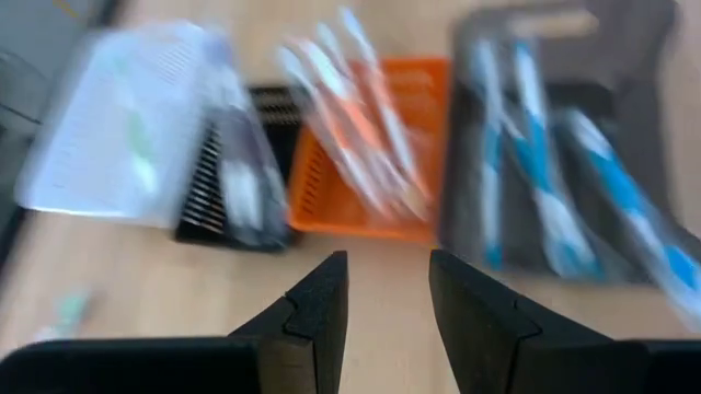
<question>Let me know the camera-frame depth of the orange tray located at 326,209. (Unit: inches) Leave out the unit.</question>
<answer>12.4</answer>
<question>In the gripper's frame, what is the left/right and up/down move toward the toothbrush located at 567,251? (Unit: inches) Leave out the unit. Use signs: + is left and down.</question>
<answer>-5.5, 2.4</answer>
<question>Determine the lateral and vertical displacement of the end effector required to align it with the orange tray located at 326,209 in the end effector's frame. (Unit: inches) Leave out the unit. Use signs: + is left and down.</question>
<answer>1.4, 2.4</answer>
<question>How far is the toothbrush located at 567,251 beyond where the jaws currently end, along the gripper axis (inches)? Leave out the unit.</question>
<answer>4.8</answer>
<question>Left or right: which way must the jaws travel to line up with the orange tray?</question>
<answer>left</answer>
